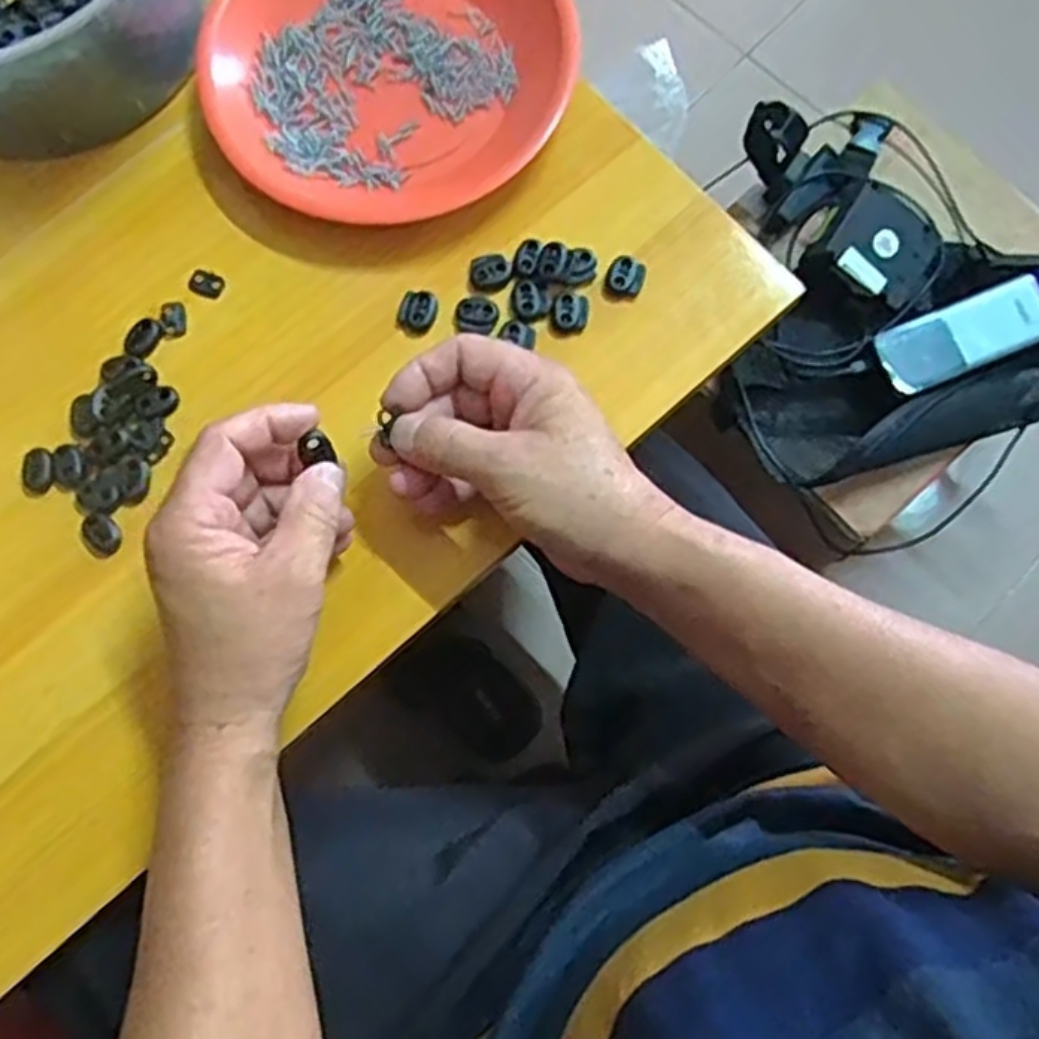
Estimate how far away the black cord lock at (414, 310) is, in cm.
48.5
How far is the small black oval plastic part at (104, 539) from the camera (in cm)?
46.4
